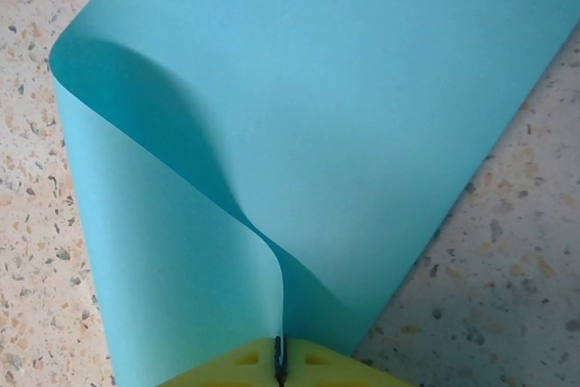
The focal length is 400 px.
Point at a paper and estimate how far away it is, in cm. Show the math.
Position in the image: (279, 125)
Edge pixels: (77, 193), (522, 100)
Size in pixels = sqrt((522 - 77)**2 + (193 - 100)**2) = 455 px
Real size ~ 10.5 cm
Distance = focal length * real size / size in pixels = 400 * 10.5 / 455 = 9.2 cm
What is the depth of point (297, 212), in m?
0.091
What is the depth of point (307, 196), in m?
0.090
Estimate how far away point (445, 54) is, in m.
0.080
